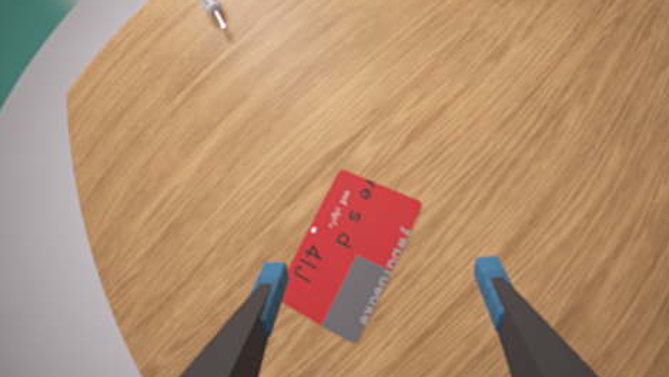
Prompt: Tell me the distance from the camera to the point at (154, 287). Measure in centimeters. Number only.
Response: 21.5

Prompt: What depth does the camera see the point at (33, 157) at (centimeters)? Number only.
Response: 177.9

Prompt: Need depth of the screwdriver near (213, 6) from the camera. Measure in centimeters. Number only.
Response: 28.2

